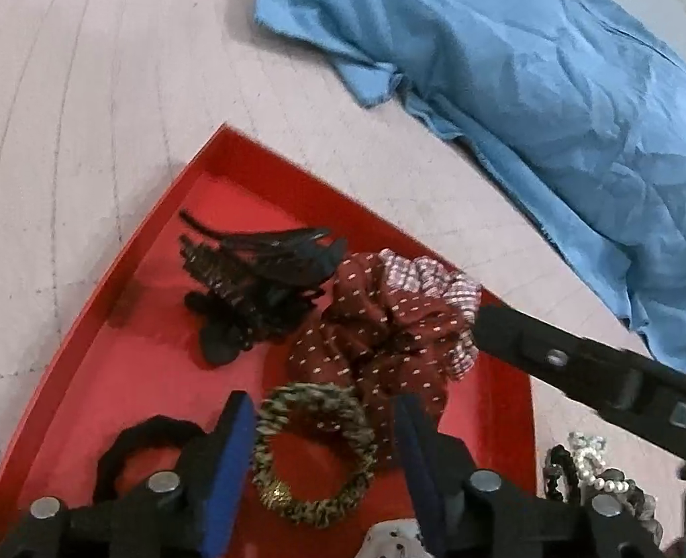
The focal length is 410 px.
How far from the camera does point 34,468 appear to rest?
0.332 ft

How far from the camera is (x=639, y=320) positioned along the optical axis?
526 millimetres

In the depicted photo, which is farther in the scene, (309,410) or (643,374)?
(309,410)

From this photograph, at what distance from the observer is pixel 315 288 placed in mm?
182

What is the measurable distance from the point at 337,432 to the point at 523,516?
0.124 m

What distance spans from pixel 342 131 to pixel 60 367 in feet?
0.976

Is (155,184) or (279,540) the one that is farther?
(155,184)

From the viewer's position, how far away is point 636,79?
0.462 meters

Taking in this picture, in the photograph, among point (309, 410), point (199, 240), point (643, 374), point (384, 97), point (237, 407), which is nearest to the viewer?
point (643, 374)

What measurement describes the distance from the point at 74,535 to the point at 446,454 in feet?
0.275

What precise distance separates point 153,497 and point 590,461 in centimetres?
37.3

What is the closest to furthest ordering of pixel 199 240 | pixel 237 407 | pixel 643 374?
pixel 643 374 → pixel 237 407 → pixel 199 240

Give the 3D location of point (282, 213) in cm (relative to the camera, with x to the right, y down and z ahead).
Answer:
(-3.6, -3.9, 24.1)

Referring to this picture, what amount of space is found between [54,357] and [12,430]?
0.148 feet

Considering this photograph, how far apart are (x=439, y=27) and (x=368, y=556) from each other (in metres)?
0.492

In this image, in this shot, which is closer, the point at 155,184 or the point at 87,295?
the point at 87,295

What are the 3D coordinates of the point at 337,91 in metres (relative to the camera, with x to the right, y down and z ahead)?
(-0.004, -0.186, 0.381)

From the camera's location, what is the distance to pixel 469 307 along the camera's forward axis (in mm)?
234

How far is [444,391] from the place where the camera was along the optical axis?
17.4 centimetres

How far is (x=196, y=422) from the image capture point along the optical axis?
0.488 ft

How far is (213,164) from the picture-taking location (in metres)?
0.222

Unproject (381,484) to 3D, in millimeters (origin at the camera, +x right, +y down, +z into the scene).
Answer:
(19, 97, 178)

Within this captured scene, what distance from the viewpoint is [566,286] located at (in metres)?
0.444
